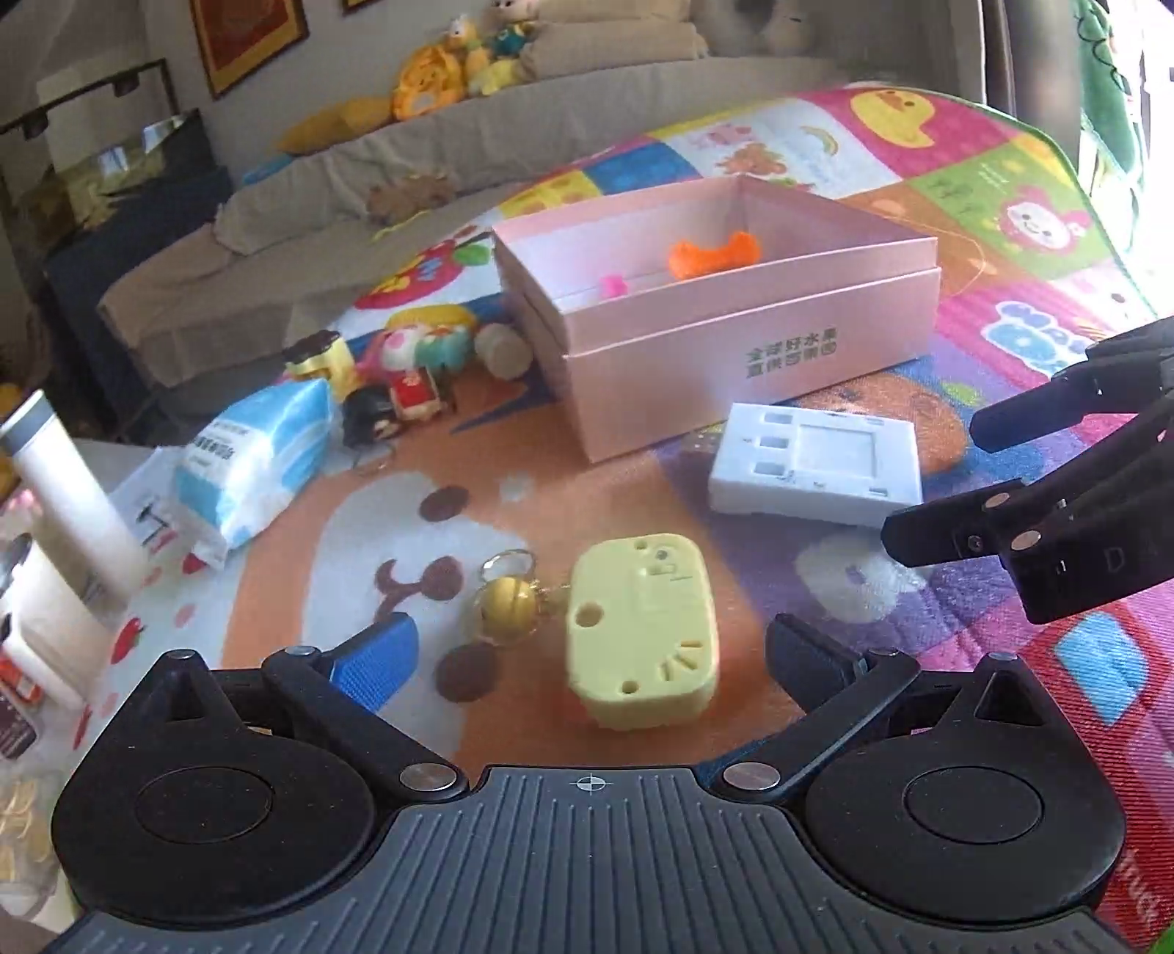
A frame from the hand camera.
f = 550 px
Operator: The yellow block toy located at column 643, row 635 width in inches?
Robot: About 1.6in
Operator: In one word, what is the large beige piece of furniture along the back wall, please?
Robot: Sofa
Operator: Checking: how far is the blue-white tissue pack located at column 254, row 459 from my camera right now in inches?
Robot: About 9.0in
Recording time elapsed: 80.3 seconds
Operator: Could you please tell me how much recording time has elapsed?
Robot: 80.3 seconds
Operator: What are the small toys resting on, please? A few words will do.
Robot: A colourful cartoon-patterned mat
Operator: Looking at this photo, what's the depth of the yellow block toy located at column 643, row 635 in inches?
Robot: About 5.4in
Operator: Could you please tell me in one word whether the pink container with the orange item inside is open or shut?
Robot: Open
